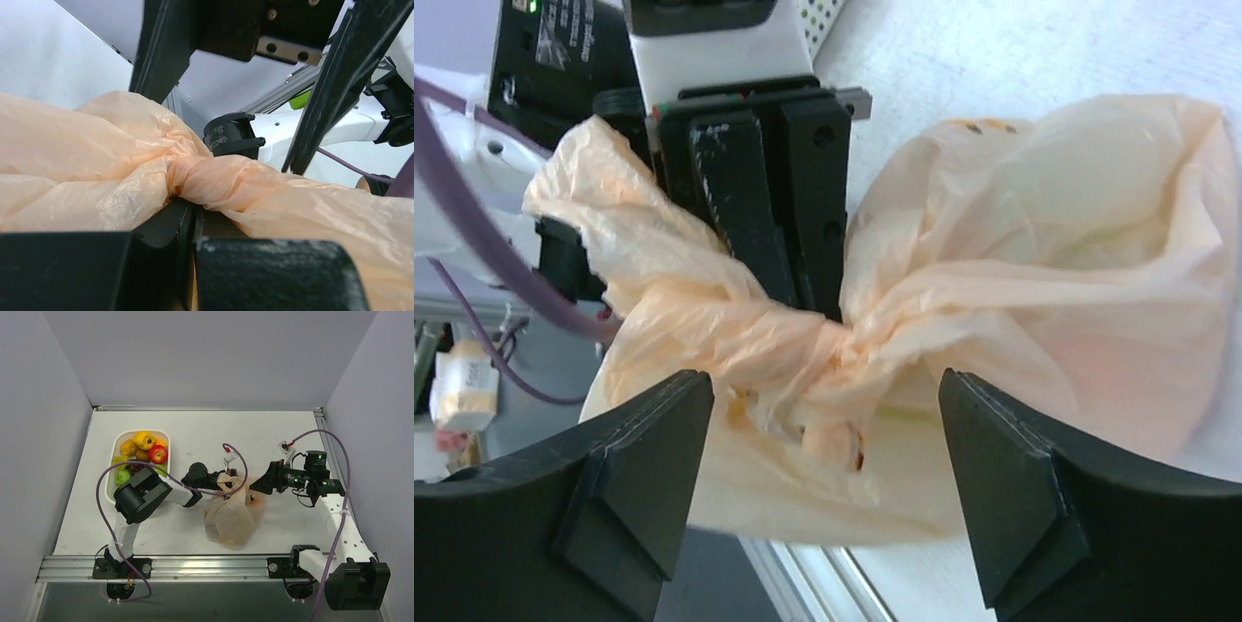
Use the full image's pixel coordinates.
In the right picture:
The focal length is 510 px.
### camera to the tight knot seen at column 792, row 341 distance pls
161 mm.

### side-to-side offset of the tight knot seen at column 792, row 341 from fingertips
7 mm to the left.

